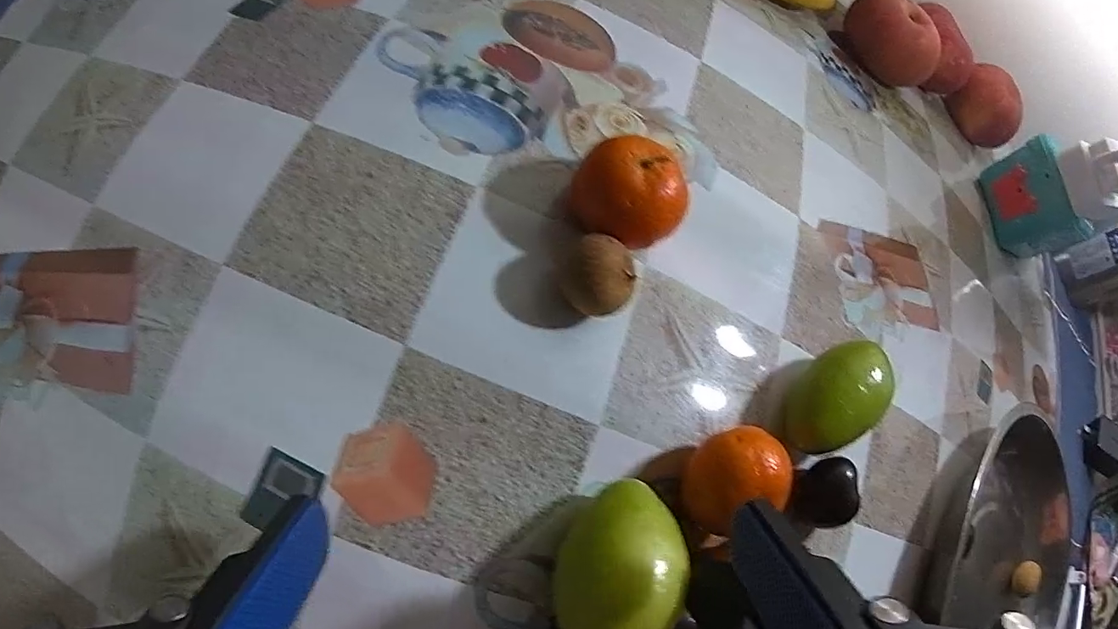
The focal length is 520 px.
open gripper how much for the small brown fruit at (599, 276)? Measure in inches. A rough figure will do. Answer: 1 inch
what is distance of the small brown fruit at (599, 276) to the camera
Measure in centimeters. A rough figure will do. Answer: 16 centimeters
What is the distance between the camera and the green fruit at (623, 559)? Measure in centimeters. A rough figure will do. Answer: 13 centimeters
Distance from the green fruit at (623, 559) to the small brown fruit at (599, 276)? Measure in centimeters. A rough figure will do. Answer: 8 centimeters
